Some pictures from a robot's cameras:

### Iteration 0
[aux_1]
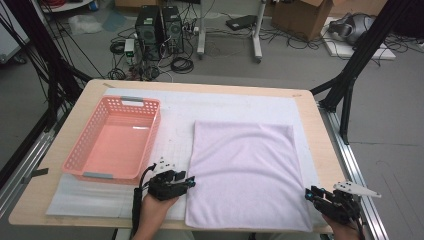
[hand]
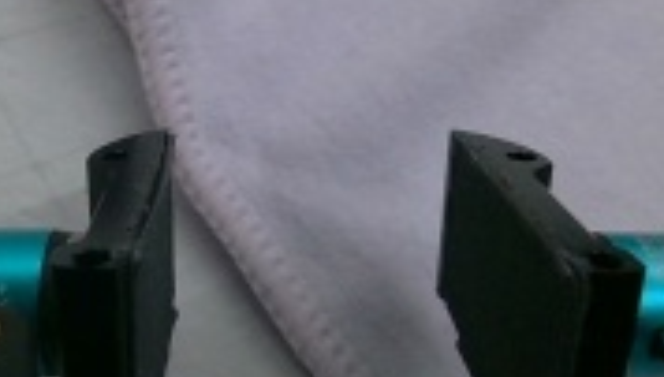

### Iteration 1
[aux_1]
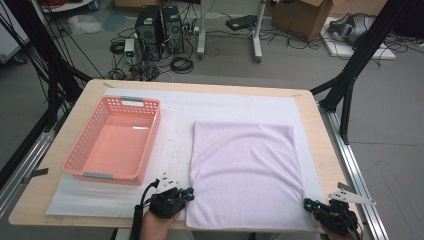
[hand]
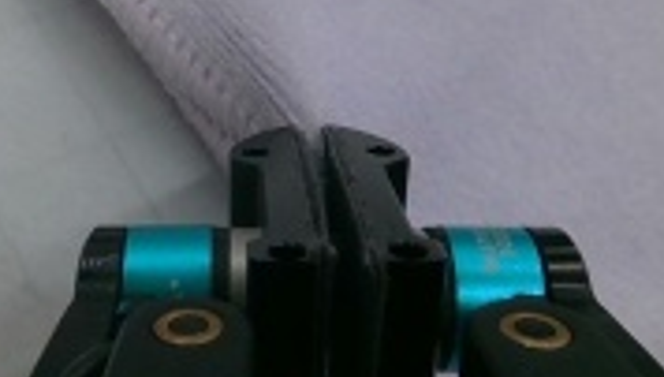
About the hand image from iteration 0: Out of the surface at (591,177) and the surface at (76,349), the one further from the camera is the surface at (591,177).
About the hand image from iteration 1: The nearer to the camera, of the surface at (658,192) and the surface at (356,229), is the surface at (356,229).
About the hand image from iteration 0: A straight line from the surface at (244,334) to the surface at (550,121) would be 7.5 cm long.
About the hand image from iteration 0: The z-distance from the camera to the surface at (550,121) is 15.5 cm.
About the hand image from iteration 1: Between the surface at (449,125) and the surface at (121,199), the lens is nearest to the surface at (121,199).
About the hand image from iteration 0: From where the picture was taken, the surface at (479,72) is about 15.3 cm away.
